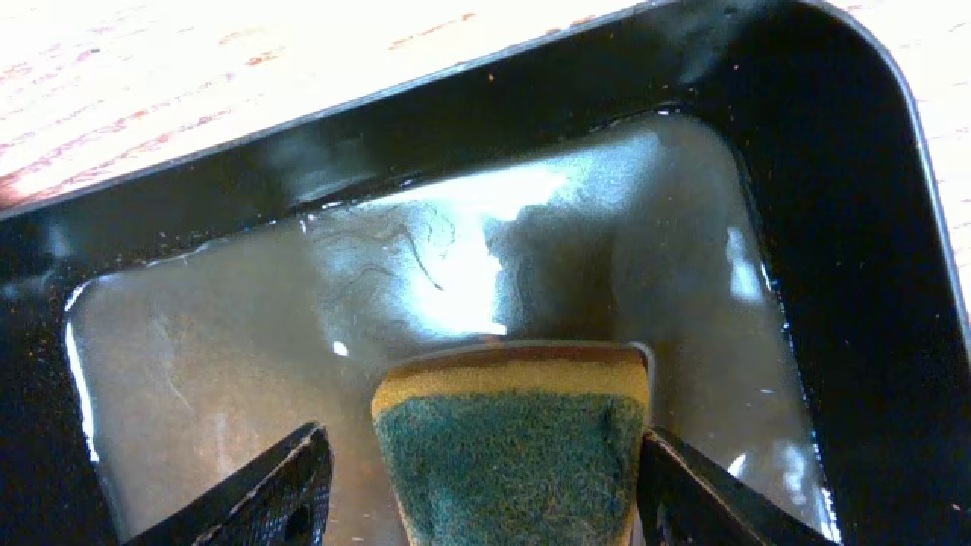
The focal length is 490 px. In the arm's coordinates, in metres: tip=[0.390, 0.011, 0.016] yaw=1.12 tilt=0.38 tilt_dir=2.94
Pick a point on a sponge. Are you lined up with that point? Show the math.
Sponge: pixel (510, 422)
Going straight down, the gripper lands at: (480, 451)
Error right in the image ~ 0.006 m
Error up in the image ~ 0.008 m
Image right, in the arm's axes = (cos(yaw), sin(yaw)) = (cos(1.12), sin(1.12)) = (0.436, 0.900)
Image up, in the arm's axes = (-sin(yaw), cos(yaw)) = (-0.900, 0.436)
Move = error right * image right + error up * image up = 0.006 * (0.436, 0.900) + 0.008 * (-0.900, 0.436) = (-0.005, 0.009) m
New position = tip + move = (0.390, 0.011) + (-0.005, 0.009) = (0.385, 0.020) m
Length of the move = sqrt((-0.005)**2 + 0.009**2) = 0.010 m
Lined up (within 0.02 m)? 0.010 < 0.02, so yes
